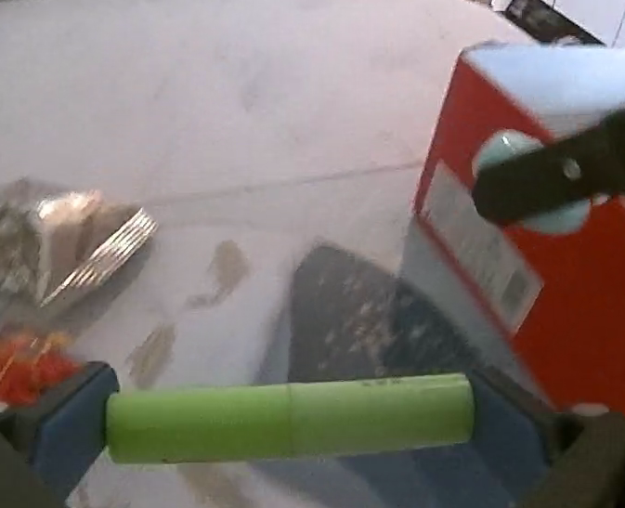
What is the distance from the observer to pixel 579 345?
0.28m

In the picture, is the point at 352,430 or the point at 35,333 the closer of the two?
the point at 352,430

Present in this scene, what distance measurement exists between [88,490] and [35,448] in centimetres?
16.2

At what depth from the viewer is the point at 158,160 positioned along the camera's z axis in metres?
0.39

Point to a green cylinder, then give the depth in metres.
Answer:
[290, 422], 0.126 metres

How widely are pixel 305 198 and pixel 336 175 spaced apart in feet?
0.10

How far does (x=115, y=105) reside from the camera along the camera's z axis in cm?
42.7

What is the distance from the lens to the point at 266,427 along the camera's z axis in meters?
0.12

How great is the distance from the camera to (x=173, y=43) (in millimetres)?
497

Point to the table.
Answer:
(30, 100)

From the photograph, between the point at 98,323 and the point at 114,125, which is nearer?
the point at 98,323

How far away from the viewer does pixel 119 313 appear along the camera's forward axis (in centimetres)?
30.5

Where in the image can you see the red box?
[579,268]

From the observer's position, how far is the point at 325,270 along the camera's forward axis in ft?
1.13

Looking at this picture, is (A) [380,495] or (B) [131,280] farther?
(B) [131,280]

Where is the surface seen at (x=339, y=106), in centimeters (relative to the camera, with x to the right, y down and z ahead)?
(1.8, -9.9, 45.8)

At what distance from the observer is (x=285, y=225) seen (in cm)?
36.6

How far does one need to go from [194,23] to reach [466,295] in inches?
12.63

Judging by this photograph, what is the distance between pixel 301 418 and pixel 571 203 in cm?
8.6

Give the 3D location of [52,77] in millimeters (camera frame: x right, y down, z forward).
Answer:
(-180, -121, 444)
